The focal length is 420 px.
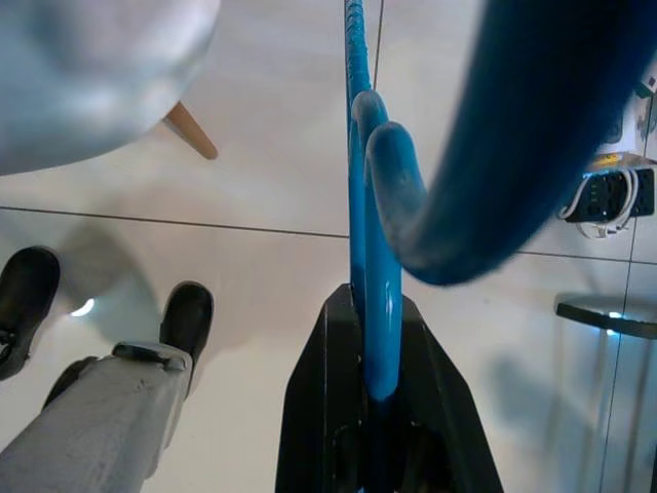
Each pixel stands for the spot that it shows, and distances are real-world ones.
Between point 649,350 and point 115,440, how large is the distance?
1.03 meters

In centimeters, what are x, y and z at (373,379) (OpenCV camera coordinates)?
(0.7, 2.3, 6.7)

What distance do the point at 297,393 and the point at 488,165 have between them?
0.04 meters

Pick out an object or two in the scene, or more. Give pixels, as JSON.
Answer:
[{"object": "blue hanger", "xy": [370, 216]}]

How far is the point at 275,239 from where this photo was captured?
661mm

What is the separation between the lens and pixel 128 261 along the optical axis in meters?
0.62

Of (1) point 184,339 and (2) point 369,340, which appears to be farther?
(1) point 184,339

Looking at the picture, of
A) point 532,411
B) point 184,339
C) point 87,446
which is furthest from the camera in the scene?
point 532,411

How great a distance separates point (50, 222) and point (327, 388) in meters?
0.66

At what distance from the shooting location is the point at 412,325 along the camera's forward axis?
80 millimetres

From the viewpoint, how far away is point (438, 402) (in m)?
0.06

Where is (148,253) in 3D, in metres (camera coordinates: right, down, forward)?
(-0.271, 0.019, 0.621)

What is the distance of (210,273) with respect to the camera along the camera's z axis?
643 mm

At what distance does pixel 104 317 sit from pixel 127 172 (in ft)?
0.72

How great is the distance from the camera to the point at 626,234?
2.727 ft

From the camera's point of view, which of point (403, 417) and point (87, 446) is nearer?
point (403, 417)

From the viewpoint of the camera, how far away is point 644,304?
0.85m

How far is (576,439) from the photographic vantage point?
84.4cm
